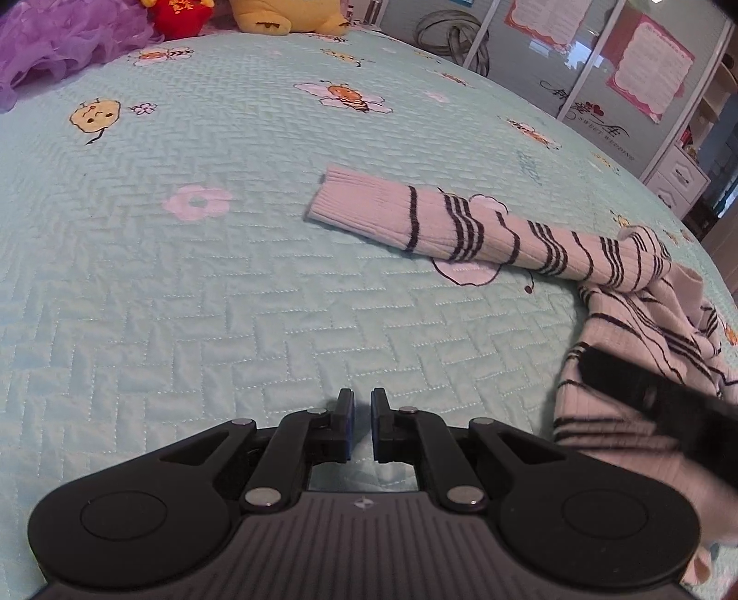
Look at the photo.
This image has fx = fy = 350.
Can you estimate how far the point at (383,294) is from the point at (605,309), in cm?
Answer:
About 19.7 cm.
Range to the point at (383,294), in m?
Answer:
About 0.222 m.
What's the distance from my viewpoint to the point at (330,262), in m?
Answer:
About 0.225 m.
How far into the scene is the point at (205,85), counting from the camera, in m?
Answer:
About 0.357 m.
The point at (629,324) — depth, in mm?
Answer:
About 241 mm.
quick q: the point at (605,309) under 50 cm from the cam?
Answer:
Yes.
